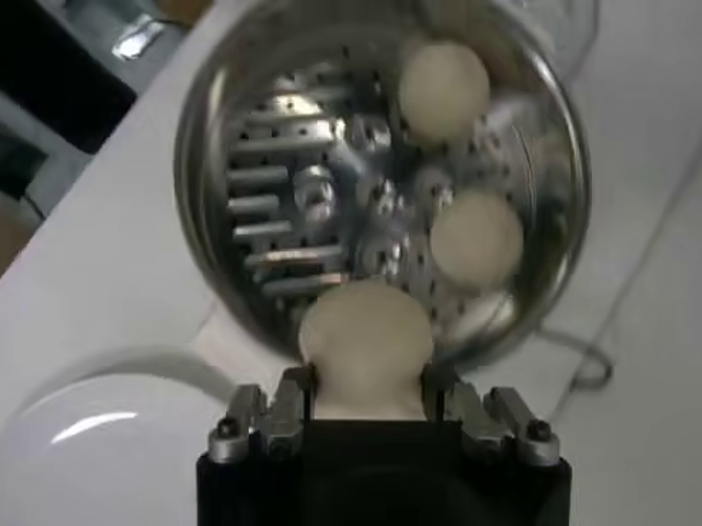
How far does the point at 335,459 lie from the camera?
0.472 feet

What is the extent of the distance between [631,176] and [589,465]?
356mm

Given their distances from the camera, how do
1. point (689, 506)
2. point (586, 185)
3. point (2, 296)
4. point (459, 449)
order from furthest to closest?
point (689, 506) > point (2, 296) > point (586, 185) > point (459, 449)

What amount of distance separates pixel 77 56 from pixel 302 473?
1005mm

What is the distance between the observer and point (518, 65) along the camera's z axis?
0.368 metres

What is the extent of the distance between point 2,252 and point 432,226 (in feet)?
4.044

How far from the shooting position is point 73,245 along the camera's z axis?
0.498 metres

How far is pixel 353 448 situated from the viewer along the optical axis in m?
0.150

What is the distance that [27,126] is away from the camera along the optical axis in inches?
38.41

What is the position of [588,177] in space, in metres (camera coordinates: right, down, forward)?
(0.175, -0.063, 0.351)

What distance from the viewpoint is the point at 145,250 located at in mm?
508

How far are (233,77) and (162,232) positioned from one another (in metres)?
0.225

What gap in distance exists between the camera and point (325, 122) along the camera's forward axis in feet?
1.293

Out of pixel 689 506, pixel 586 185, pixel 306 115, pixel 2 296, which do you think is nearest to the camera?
pixel 586 185

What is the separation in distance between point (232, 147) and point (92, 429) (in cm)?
32.5

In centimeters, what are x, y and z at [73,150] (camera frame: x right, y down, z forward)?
(-58.7, -23.7, 99.2)

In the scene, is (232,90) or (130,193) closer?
(232,90)

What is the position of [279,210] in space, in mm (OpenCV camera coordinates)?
(-58, -42, 382)

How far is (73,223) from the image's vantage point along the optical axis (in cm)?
50.1

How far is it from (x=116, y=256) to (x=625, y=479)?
629 mm

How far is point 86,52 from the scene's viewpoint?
0.916 metres

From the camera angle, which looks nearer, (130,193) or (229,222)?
(229,222)

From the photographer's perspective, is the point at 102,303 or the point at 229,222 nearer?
the point at 229,222
